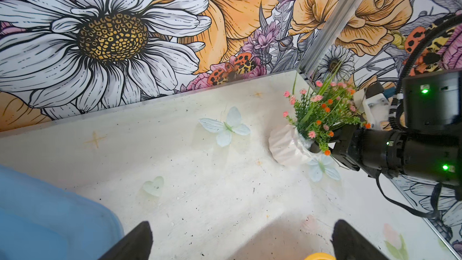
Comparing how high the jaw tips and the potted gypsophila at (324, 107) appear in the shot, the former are lower.
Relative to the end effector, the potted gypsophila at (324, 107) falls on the right.
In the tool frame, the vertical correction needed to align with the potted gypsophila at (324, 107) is 28 mm down.
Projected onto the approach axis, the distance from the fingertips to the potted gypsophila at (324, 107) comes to 242 mm.
